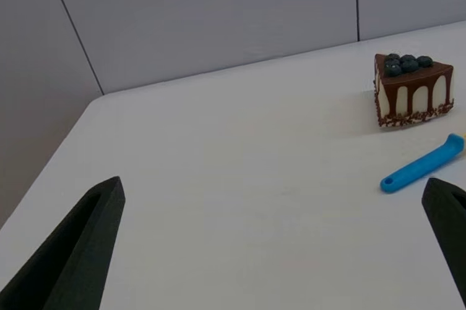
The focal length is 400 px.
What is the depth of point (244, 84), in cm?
54.5
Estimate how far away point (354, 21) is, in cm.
57.0
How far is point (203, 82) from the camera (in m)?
0.585
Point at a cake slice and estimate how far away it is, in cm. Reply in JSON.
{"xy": [412, 81], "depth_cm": 35.6}
